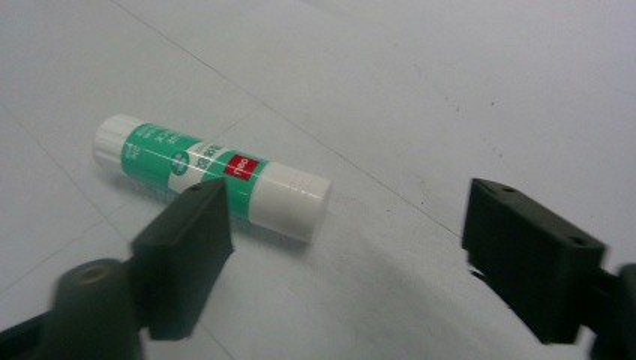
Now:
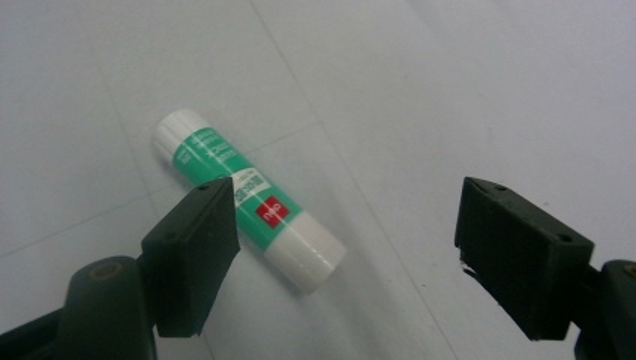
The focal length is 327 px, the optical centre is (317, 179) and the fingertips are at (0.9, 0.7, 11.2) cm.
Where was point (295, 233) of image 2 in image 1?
[269, 179]
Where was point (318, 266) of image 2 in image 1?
[307, 200]
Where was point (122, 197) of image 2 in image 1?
[75, 230]
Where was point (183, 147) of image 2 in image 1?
[128, 146]
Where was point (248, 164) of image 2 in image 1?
[201, 140]
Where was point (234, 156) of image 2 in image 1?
[183, 137]
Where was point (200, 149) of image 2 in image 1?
[146, 139]
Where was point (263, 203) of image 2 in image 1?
[227, 165]
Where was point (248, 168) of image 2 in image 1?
[202, 141]
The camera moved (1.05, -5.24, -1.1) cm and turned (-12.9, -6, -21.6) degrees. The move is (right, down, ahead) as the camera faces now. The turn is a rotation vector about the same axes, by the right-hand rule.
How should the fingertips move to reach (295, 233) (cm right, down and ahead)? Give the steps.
In image 1: (269, 179)
Lens distortion: small
With the camera's turn undone = (269, 179) rotated by (12.9, 6, 21.6) degrees = (319, 94)
Disparity in y = 94 - 233 = -139 px
Pixels from centre = 94 - 179 = -85 px
Depth = (focal length * move down - pixels from centre * move ahead) / disparity = (327 * (-5.24) - (-85) * (-1.1)) / (-139) = (-1713.48 - 93.5) / (-139) = -1806.98 / (-139) = 13.0 cm
Right of the camera = (x - centre x) * depth / focal length = (295 - 317) * 13.0 / 327 = -0.9 cm
Down from the camera = (y - centre y) * depth / focal length = (233 - 179) * 13.0 / 327 = 2.1 cm
From the fingertips = (right, down, depth) - fingertips = (-0.9, 2.1, 13.0) - (0.9, 0.7, 11.2) = (-1.8, 1.4, 1.8) cm
Between the fingers? no
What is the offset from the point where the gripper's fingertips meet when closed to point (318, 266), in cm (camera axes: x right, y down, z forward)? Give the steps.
In image 1: (307, 200)
Lens distortion: small
With the camera's turn undone = (307, 200) rotated by (12.9, 6, 21.6) degrees = (347, 129)
Disparity in y = 129 - 266 = -137 px
Pixels from centre = 129 - 179 = -50 px
Depth = (focal length * move down - pixels from centre * move ahead) / disparity = (327 * (-5.24) - (-50) * (-1.1)) / (-137) = (-1713.48 - 55) / (-137) = -1768.48 / (-137) = 12.9 cm
Right of the camera = (x - centre x) * depth / focal length = (318 - 317) * 12.9 / 327 = 0.0 cm
Down from the camera = (y - centre y) * depth / focal length = (266 - 179) * 12.9 / 327 = 3.4 cm
From the fingertips = (right, down, depth) - fingertips = (0.0, 3.4, 12.9) - (0.9, 0.7, 11.2) = (-0.9, 2.7, 1.7) cm
Between the fingers? no
